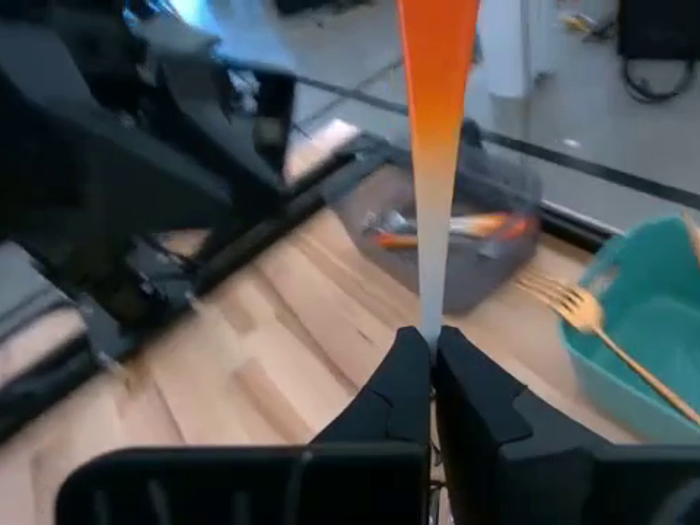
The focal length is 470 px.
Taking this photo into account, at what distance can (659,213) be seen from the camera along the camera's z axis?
146.8 centimetres

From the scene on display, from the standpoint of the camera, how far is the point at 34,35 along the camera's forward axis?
5.39 inches

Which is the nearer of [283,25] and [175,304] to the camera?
[175,304]

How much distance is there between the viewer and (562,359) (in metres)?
0.366

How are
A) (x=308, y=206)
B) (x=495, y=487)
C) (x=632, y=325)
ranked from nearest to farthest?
(x=495, y=487)
(x=632, y=325)
(x=308, y=206)

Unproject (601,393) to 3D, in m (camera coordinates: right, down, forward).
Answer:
(0.169, 0.088, 0.302)

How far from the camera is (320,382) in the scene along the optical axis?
1.423 feet

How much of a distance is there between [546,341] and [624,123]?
6.121 ft

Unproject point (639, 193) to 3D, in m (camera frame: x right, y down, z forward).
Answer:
(1.009, -0.242, 1.557)

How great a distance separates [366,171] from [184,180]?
48.9cm

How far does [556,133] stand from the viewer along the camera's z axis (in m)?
1.955

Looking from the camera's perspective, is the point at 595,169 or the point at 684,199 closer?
the point at 684,199

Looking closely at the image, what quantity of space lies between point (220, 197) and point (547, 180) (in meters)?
1.857

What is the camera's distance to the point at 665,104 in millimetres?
1835

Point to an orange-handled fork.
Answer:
(433, 117)

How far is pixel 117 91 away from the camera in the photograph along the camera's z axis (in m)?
0.175

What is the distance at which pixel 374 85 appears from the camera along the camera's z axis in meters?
2.871

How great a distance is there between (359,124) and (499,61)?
0.801 m
